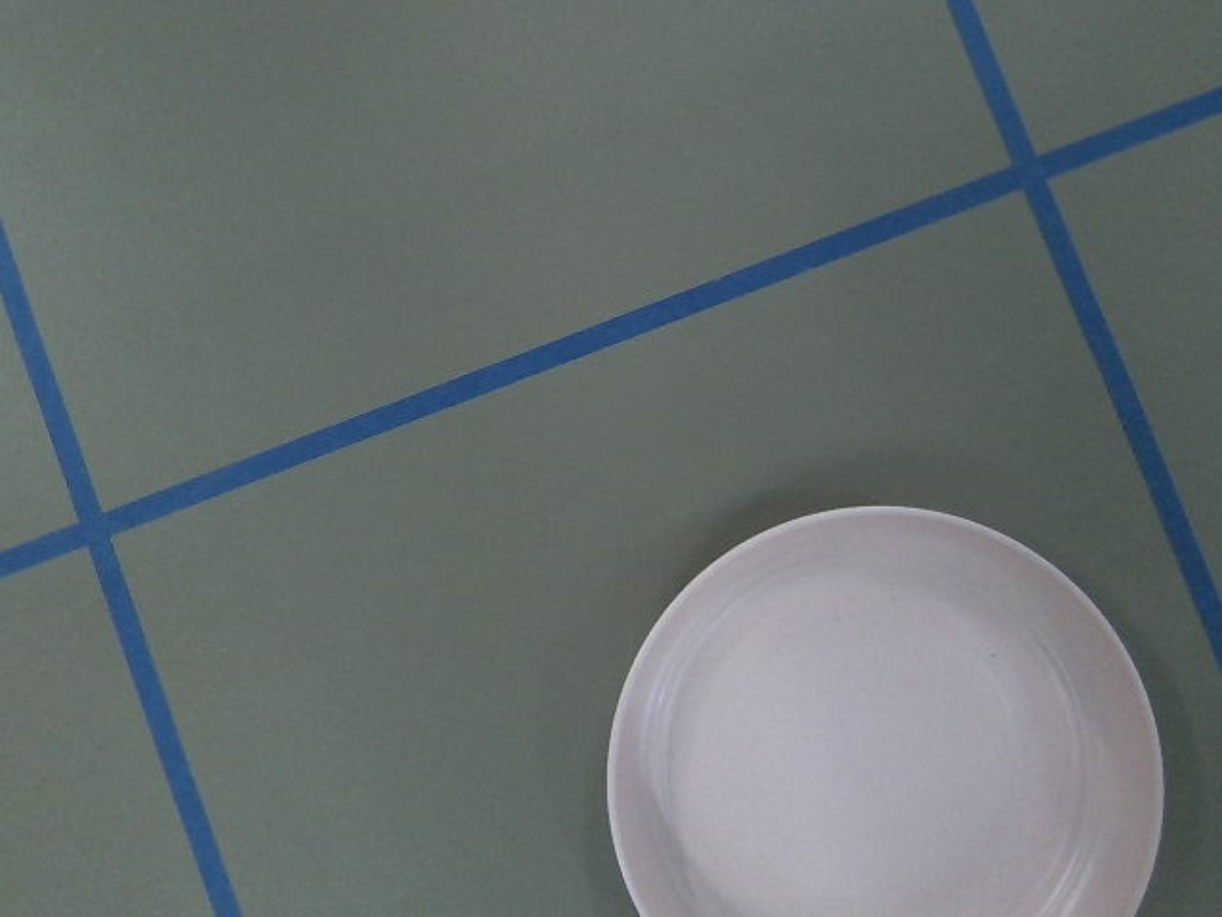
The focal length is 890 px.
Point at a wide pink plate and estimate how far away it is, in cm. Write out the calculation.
Pixel: (888, 717)
Opposite edges: (615, 711), (1152, 711)
Apparent size = 1152 - 615 = 537 px
Physical size ≈ 19.3 cm
Distance = focal length × physical size / apparent size = 890 × 19.3 / 537 = 32.0 cm
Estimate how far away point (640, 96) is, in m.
0.358
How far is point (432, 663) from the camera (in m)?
0.353
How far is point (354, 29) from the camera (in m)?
0.363
